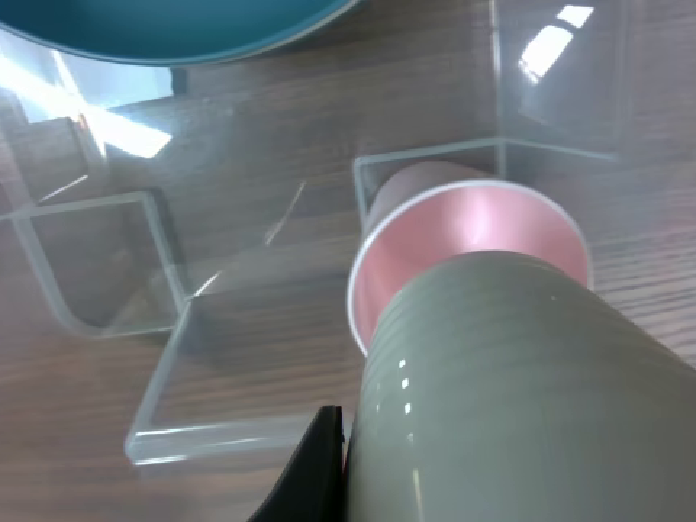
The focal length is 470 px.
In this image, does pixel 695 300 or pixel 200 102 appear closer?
pixel 200 102

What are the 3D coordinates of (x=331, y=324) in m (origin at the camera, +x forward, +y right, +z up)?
(0.258, -0.009, -0.034)

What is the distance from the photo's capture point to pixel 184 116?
8.53 inches

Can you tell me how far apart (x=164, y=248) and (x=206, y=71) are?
0.091 meters

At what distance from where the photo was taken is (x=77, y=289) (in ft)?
0.834

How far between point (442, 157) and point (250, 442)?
20.6cm

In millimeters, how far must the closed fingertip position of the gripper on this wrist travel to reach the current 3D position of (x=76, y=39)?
139

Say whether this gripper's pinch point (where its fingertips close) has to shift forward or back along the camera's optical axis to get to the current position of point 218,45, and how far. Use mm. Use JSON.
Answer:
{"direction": "forward", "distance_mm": 50}

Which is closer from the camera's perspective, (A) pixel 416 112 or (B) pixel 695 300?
(A) pixel 416 112

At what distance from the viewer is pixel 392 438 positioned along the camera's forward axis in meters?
0.069

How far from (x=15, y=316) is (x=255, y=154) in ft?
0.548

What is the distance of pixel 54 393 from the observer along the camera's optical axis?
0.282m

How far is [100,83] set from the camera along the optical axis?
0.212m

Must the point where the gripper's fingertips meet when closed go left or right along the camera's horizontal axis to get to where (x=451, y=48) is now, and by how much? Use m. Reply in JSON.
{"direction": "right", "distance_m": 0.044}

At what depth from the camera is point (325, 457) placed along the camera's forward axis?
0.071m

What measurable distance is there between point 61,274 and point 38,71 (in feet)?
0.331

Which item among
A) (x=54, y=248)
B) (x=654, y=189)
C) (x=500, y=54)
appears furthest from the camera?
(x=54, y=248)

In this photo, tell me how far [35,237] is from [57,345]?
0.066 meters

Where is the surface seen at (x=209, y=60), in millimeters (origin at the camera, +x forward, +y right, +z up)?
(138, -40, 59)

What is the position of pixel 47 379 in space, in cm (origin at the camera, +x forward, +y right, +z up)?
(27.8, -17.7, -7.0)

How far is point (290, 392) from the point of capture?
0.277 metres

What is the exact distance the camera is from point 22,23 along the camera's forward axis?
0.141 meters

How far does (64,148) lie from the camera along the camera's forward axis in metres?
0.224

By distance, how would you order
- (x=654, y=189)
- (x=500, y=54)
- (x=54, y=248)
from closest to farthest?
(x=500, y=54) < (x=654, y=189) < (x=54, y=248)

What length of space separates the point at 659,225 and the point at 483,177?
0.096m

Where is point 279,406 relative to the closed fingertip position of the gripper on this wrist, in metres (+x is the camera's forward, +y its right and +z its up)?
(0.186, -0.042, -0.053)

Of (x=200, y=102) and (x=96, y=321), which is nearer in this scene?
(x=200, y=102)
